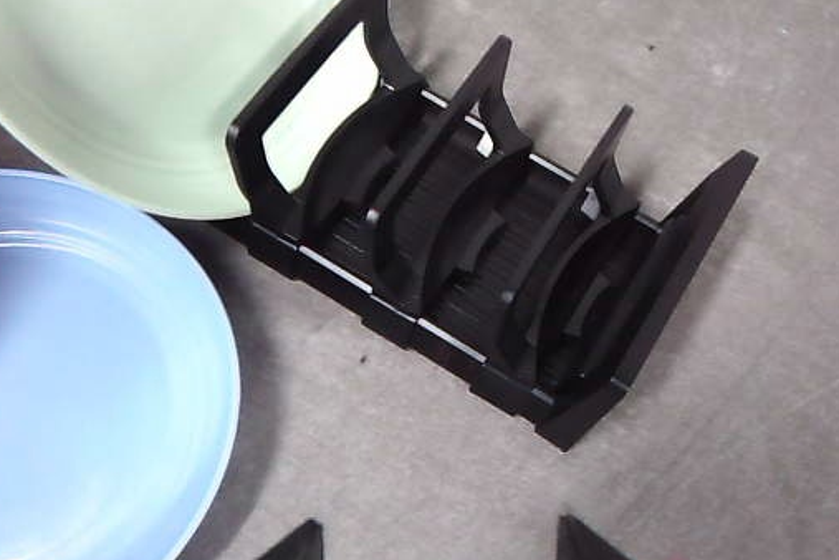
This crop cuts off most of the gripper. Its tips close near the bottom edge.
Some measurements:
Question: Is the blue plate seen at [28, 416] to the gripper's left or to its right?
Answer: Left.

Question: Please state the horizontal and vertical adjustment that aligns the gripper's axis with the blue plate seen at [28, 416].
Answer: 16.3 centimetres to the left, 5.5 centimetres down.

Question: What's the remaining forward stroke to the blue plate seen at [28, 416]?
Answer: 16.6 centimetres.

